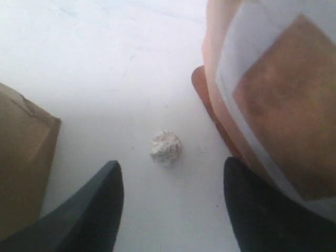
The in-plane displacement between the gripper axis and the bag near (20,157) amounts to 0.078 m to the left and 0.001 m up.
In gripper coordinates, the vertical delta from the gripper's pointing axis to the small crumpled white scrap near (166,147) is 0.002 m up.
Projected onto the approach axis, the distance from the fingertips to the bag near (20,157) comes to 0.023 m.
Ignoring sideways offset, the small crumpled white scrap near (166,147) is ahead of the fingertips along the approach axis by 0.032 m.
